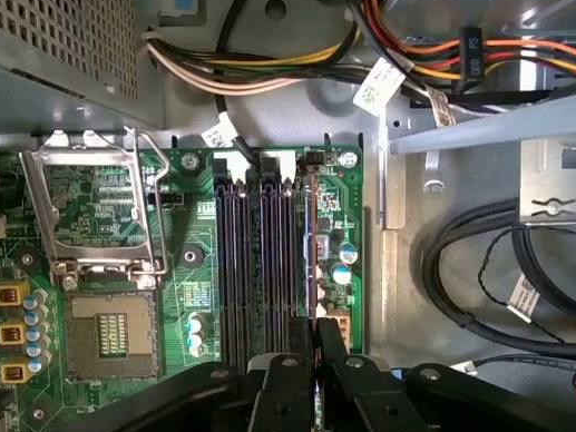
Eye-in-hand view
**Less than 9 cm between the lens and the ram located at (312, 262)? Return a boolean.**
false

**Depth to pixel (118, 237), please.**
20.1 cm

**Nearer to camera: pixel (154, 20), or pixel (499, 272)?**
pixel (154, 20)

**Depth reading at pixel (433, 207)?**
22.2 cm

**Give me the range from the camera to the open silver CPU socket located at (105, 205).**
20.0 cm

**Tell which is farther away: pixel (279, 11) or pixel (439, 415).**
pixel (279, 11)

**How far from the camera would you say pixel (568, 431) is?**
8.3 cm

